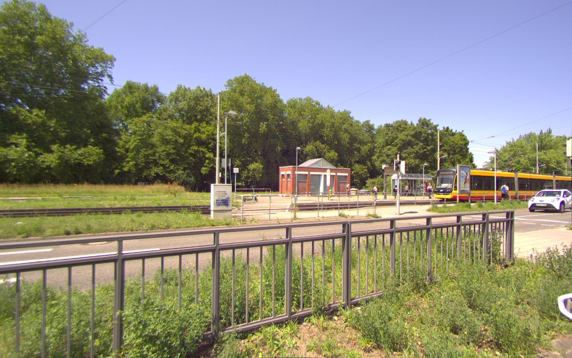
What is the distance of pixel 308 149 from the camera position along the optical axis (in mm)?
68154

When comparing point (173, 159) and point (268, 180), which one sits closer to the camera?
point (173, 159)

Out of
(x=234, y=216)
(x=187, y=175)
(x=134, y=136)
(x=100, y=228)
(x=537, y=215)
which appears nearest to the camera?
(x=100, y=228)

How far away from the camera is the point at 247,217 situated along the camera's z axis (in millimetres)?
11855

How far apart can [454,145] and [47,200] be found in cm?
7104

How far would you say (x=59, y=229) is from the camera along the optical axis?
8.55 meters

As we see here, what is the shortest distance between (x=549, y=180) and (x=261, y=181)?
45.1 m

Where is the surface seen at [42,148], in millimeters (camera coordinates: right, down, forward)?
(-28811, -3649, 34357)

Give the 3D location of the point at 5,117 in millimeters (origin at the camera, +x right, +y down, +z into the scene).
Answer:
(-36629, -7921, 38065)

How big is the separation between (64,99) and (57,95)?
133 inches

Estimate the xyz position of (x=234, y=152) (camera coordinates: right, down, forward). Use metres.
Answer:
(-11.19, -5.68, 60.75)

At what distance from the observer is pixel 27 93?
115ft

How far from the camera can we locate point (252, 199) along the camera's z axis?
23104 millimetres

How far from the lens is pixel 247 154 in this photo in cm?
5723

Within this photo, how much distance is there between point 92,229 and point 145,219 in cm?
163

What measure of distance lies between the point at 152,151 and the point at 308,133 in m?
38.5

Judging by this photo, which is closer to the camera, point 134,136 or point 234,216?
point 234,216

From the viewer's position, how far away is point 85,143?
3722cm

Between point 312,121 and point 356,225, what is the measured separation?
62.0 m

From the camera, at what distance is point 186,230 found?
985 cm

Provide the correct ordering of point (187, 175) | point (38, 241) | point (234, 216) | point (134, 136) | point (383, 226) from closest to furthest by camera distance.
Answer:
point (38, 241), point (383, 226), point (234, 216), point (187, 175), point (134, 136)

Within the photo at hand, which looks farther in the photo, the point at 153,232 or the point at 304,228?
the point at 304,228

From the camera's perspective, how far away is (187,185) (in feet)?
158
